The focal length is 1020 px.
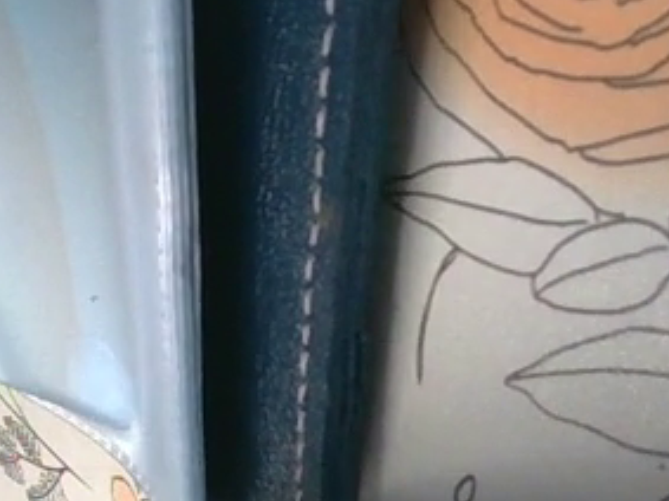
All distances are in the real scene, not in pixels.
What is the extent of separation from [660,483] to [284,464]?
0.035 m

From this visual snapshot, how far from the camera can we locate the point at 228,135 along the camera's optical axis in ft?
0.268

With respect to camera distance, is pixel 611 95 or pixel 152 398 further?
pixel 152 398

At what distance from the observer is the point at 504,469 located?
0.074 m

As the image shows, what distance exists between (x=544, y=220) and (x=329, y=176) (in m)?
0.017

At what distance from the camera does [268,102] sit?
0.077m

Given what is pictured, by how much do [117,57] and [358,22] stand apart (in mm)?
22

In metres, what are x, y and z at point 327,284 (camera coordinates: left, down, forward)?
(0.001, 0.003, 0.079)

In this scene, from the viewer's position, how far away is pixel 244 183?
8.2 centimetres

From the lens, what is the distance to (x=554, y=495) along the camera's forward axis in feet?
0.232

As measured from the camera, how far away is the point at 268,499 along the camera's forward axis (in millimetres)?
92

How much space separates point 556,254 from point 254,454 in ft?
0.125

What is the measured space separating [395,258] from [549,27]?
0.074ft

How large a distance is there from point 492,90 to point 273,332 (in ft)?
0.094

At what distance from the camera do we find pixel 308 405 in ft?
0.278

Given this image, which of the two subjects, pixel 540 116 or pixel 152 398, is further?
pixel 152 398

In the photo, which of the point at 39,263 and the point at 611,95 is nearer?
the point at 611,95

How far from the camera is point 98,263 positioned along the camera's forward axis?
0.091m

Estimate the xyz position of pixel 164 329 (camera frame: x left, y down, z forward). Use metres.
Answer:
(0.015, 0.007, 0.087)

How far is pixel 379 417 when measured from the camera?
0.276 ft

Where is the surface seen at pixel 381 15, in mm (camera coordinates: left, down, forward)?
(-3, -16, 71)
